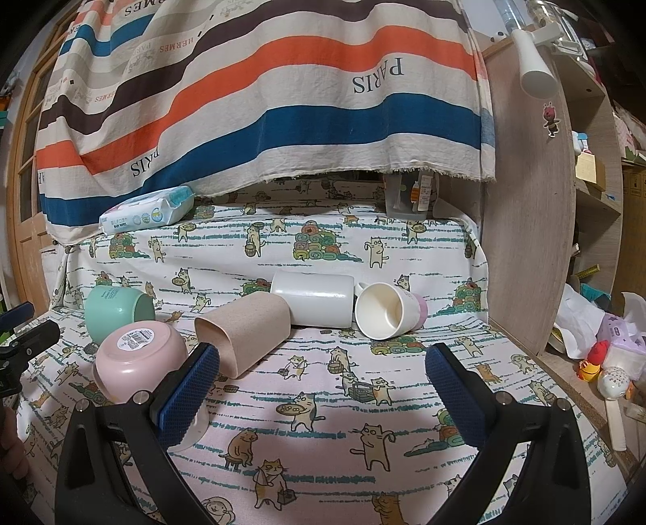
I wonder if the point at (x=370, y=114) is further away from the camera than the point at (x=149, y=299).
Options: Yes | No
Yes

farther from camera: the point at (x=403, y=417) than the point at (x=230, y=289)?
Options: No | Yes
No

For this image, determine the depth of the point at (x=254, y=179).
Options: 84.2 cm | 393.0 cm | 181.9 cm | 39.0 cm
39.0 cm

If you measured straight from the point at (x=230, y=289) to the point at (x=147, y=107) with a ruler, what would you get?
Options: 20.9 cm | 9.6 cm | 45.7 cm | 4.4 cm
45.7 cm

How far is the point at (x=147, y=107) from where the picture was taken?
Options: 34.8 cm | 20.4 cm | 59.5 cm | 11.9 cm
34.8 cm

